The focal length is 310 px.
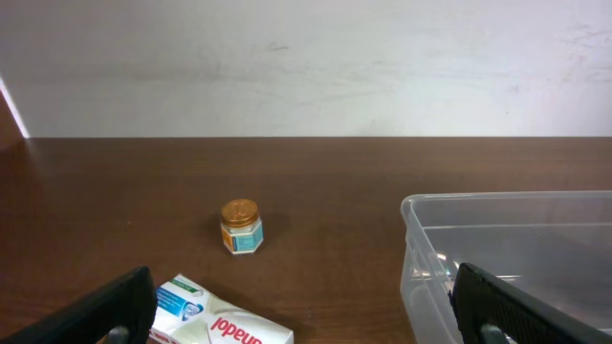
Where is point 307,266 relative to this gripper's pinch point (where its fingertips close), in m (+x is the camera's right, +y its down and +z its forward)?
(0.001, 0.065, 0.235)

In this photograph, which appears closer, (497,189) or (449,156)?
(497,189)

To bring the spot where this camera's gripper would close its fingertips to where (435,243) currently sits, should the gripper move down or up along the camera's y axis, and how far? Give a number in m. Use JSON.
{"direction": "down", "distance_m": 0.032}

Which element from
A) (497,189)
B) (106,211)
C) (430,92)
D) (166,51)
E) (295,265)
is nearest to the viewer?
(295,265)

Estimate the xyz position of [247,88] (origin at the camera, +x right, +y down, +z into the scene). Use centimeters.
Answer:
(-11.3, -15.9, 58.5)

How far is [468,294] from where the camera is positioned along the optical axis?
8.7cm

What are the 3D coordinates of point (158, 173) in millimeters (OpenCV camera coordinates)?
(-242, 1, 502)

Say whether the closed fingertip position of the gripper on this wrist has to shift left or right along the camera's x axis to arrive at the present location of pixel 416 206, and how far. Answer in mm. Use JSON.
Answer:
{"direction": "right", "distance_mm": 96}

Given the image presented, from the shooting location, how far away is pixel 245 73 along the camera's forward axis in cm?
57.1

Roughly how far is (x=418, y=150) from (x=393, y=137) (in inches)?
2.76

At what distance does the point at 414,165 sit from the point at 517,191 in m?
0.15

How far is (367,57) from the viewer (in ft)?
1.83

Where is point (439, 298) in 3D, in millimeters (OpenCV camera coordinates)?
(79, 76, 185)

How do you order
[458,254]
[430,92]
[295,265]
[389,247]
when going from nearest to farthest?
[458,254] → [295,265] → [389,247] → [430,92]

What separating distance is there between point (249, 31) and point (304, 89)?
0.14 metres

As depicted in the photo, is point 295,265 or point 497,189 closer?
point 295,265

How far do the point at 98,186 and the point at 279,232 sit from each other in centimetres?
30.1

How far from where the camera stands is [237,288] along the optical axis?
30.5 cm

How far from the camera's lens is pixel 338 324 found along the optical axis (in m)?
0.27

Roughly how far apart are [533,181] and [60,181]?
0.74 m

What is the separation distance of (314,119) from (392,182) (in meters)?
0.22

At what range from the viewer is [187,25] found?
20.94 inches

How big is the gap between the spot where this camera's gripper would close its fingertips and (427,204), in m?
0.20

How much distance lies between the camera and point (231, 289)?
0.30 metres

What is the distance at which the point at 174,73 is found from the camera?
57.0 cm

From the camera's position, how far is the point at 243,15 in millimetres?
526

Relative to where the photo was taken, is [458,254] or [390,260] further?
[390,260]
